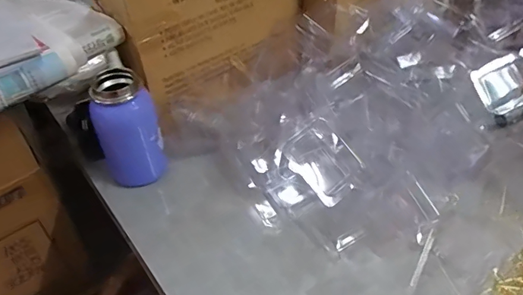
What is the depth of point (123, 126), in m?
0.520
